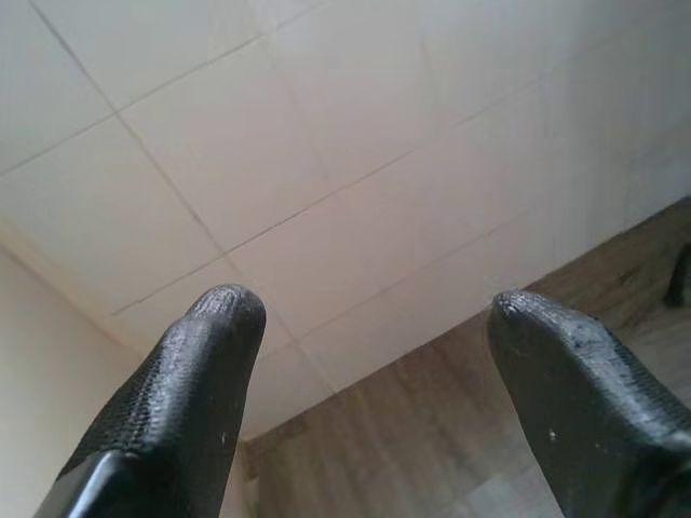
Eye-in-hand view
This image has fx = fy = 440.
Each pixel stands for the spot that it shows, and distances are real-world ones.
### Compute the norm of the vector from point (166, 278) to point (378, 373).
Looks like 0.530 m.

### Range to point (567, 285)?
Somewhere near 0.996 m.

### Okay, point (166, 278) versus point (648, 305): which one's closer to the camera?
Point (166, 278) is in front.

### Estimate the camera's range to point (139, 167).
About 0.557 m.

